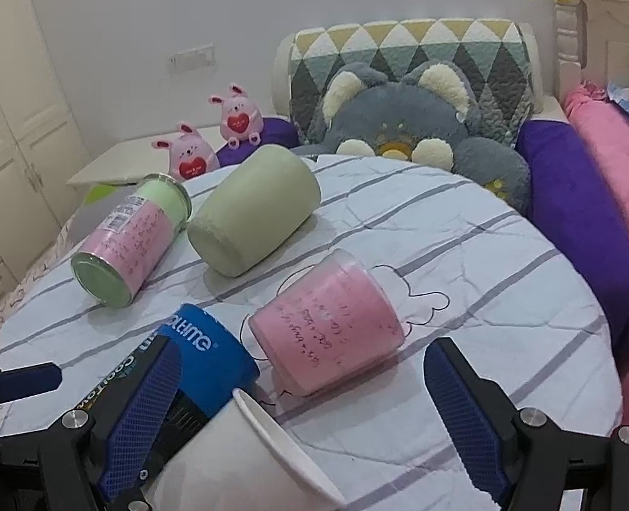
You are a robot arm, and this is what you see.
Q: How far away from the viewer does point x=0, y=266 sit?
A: ~52.5 in
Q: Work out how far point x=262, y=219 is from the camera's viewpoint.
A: ~11.3 in
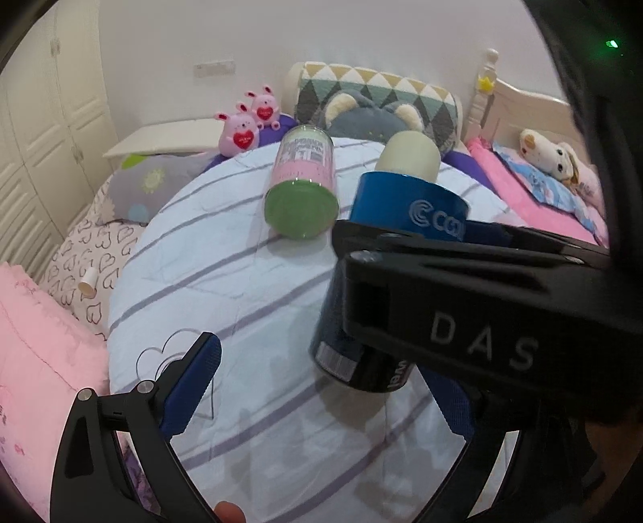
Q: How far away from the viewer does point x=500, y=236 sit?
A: ~4.1 in
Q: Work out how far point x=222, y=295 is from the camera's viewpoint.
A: ~7.0 in
